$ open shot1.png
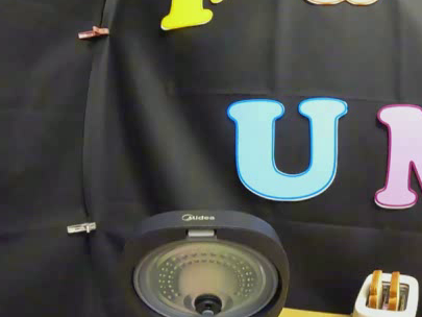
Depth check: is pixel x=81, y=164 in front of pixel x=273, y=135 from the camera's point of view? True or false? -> false
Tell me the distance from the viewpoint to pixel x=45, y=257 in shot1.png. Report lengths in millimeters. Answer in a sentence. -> Seen from the camera, pixel x=45, y=257 in shot1.png lies at a depth of 893 millimetres.
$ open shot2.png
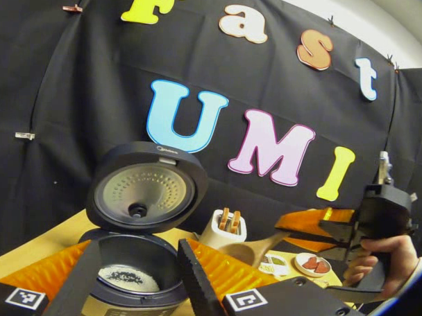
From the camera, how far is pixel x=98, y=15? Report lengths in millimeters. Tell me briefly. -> The distance between the lens and pixel x=98, y=15 is 790 millimetres.
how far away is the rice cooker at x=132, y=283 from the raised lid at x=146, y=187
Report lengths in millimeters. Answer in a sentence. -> The rice cooker at x=132, y=283 lies at a distance from the raised lid at x=146, y=187 of about 249 millimetres.
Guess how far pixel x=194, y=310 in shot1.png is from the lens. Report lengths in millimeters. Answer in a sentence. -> From the lens, pixel x=194, y=310 in shot1.png is about 455 millimetres away.
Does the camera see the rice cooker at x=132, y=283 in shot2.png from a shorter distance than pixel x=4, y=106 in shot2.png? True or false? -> true
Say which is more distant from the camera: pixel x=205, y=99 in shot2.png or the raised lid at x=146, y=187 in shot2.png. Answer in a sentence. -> Between pixel x=205, y=99 in shot2.png and the raised lid at x=146, y=187 in shot2.png, the greater distance from the camera belongs to pixel x=205, y=99 in shot2.png.
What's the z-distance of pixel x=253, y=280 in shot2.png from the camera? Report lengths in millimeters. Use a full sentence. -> The distance between the camera and pixel x=253, y=280 in shot2.png comes out to 97 millimetres.
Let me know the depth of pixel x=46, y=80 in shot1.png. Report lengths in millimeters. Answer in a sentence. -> Seen from the camera, pixel x=46, y=80 in shot1.png lies at a depth of 961 millimetres.
